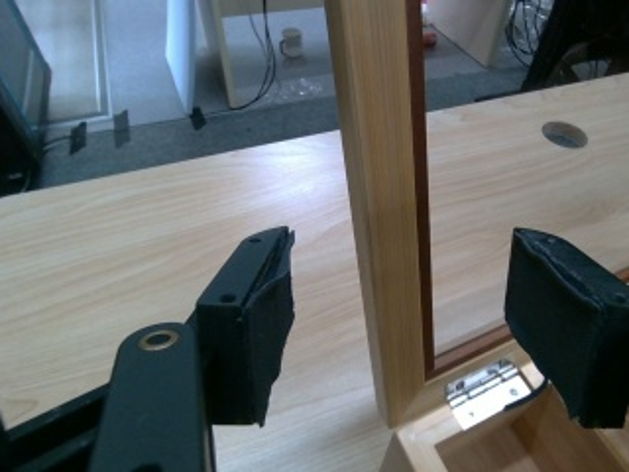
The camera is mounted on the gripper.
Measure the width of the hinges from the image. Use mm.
approx. 19 millimetres
